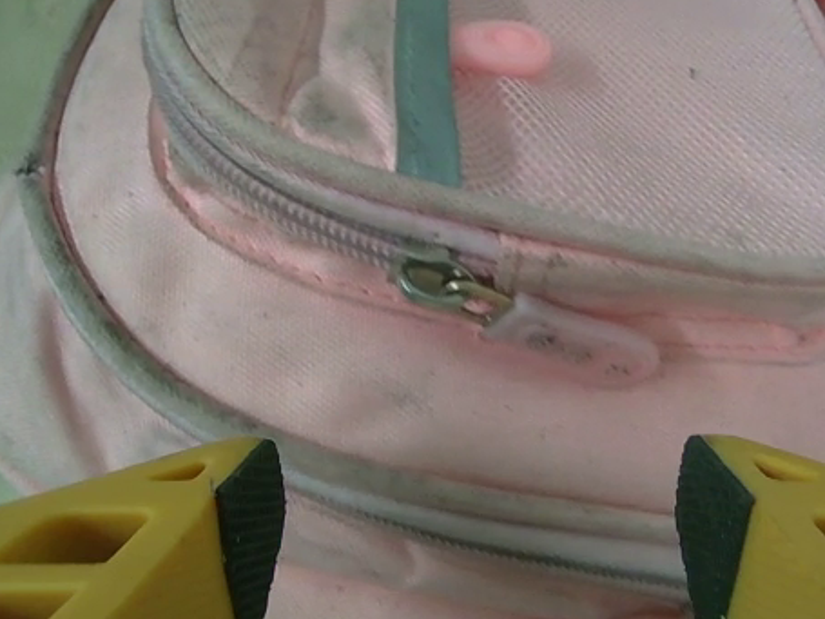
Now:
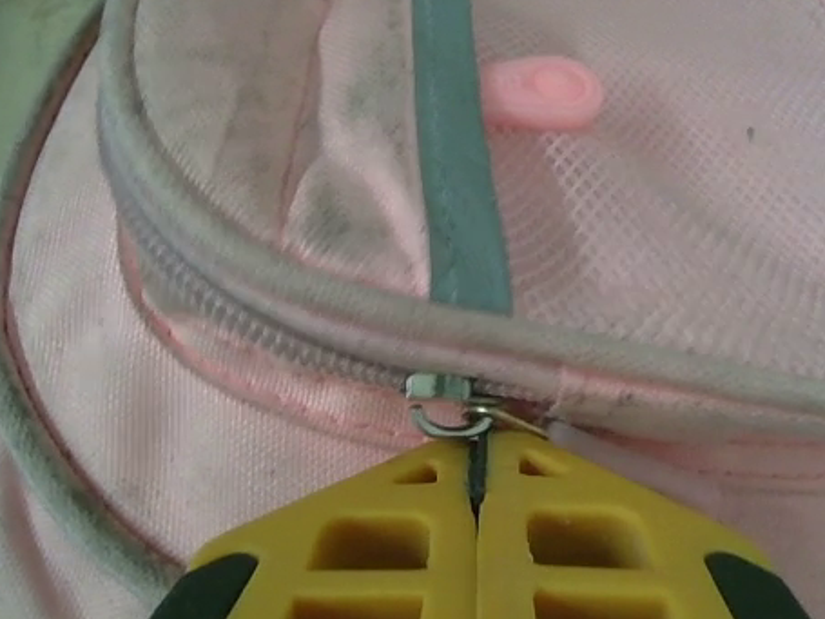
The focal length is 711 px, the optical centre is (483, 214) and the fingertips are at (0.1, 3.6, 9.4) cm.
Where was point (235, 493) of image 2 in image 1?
[234, 332]
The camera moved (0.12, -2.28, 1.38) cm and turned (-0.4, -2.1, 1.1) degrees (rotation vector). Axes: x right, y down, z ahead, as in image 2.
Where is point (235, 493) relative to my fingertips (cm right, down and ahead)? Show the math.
In image 1: (234, 332)
Lens distortion: small
Without the rotation = (234, 332) rotated by (0.4, 2.1, -1.1) degrees = (265, 330)
Disparity in y = 330 - 493 = -163 px
Pixels from centre = 330 - 214 = 116 px
Depth = (focal length · move down - pixels from centre · move ahead) / disparity = (711 · (-2.28) - 116 · 1.38) / (-163) = (-1621.08 - 160.08) / (-163) = -1781.16 / (-163) = 10.9 cm
Right of the camera = (x - centre x) · depth / focal length = (235 - 483) · 10.9 / 711 = -3.8 cm
Down from the camera = (y - centre y) · depth / focal length = (493 - 214) · 10.9 / 711 = 4.3 cm
From the fingertips = (right, down, depth) - fingertips = (-3.8, 4.3, 10.9) - (0.1, 3.6, 9.4) = (-3.9, 0.7, 1.5) cm
Between the fingers? maybe
